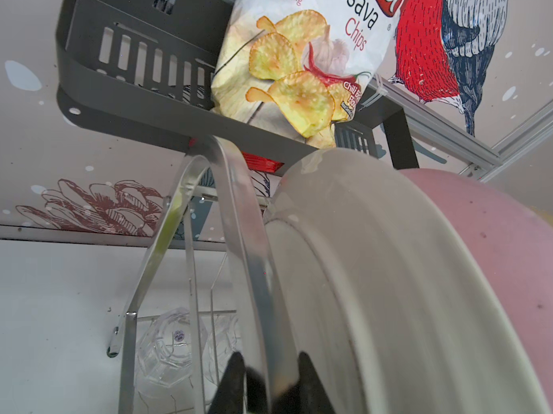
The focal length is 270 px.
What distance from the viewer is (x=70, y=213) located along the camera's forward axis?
455mm

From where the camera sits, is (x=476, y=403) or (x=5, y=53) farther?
(x=5, y=53)

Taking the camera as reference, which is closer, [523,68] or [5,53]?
[5,53]

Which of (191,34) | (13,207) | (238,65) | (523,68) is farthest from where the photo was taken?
(523,68)

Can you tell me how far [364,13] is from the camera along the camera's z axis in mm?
258

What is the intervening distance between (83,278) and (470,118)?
762mm

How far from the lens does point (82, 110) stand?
194mm

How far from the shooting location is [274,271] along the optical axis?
0.303 ft

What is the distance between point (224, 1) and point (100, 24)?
11.0 centimetres

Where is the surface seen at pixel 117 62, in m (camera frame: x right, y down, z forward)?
(-0.137, -0.117, 0.231)

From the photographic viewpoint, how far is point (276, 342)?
0.080 meters

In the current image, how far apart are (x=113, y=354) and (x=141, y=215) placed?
0.738 ft

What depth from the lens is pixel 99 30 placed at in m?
0.229

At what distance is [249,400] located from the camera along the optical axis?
7.8cm

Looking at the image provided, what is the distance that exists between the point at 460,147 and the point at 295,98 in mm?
473

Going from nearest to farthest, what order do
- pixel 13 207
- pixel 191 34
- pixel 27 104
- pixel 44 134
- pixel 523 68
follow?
1. pixel 191 34
2. pixel 27 104
3. pixel 44 134
4. pixel 13 207
5. pixel 523 68

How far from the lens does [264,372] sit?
0.075 meters

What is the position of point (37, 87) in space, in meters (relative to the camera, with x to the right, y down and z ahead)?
(-0.283, -0.133, 0.313)

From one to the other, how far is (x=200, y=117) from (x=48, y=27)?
8.75 inches

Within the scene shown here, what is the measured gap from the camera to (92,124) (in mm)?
201

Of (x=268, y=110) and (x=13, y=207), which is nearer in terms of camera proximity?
(x=268, y=110)

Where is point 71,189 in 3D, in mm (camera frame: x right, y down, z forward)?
(-330, -26, 425)

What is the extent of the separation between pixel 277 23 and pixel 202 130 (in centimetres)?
11.0
